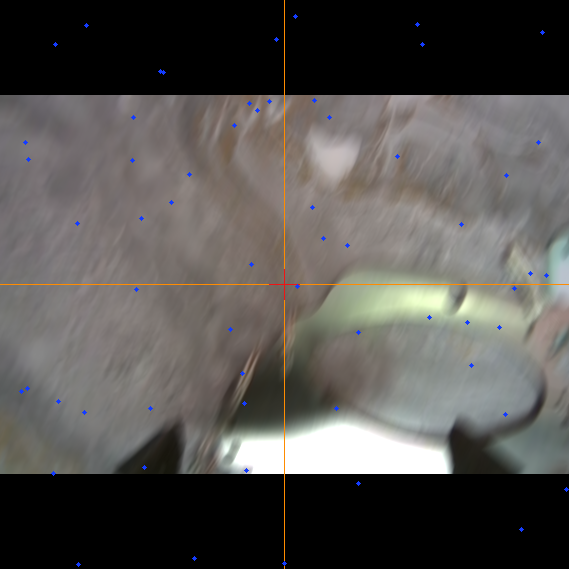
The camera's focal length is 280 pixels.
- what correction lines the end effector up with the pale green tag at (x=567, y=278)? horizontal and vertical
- right: 12.1cm, then up: 3.1cm
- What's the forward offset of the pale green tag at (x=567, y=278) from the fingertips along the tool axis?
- 5.4cm
